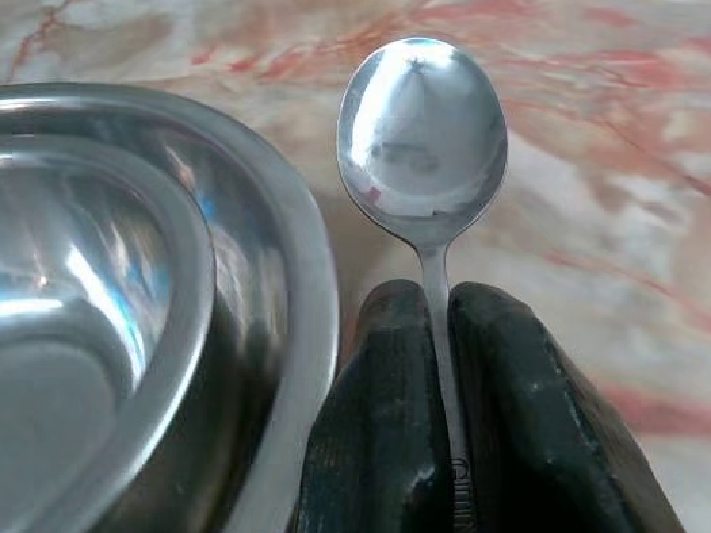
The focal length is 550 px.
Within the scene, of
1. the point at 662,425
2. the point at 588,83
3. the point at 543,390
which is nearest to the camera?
the point at 543,390

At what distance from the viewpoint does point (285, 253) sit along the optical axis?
0.106m

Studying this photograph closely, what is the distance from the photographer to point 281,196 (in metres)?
0.115

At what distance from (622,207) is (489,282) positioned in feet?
0.173

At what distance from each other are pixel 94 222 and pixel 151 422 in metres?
0.070

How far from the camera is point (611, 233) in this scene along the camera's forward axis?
15.3cm

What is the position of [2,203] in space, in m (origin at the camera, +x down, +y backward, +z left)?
(-0.015, -0.135, 0.086)

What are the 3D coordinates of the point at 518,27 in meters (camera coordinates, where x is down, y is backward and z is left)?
(-0.112, -0.250, -0.076)

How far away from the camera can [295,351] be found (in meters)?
0.088

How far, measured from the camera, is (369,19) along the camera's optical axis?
270 mm

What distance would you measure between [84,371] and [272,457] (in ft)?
0.279

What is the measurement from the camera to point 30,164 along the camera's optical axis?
0.134 meters

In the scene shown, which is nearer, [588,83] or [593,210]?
[593,210]

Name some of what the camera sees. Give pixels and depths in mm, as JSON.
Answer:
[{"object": "spoon", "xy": [424, 135], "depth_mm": 130}]

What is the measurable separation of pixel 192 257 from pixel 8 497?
68 millimetres

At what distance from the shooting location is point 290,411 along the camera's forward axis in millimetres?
80

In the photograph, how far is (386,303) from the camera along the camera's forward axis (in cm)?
9.3

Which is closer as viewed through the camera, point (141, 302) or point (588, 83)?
point (141, 302)
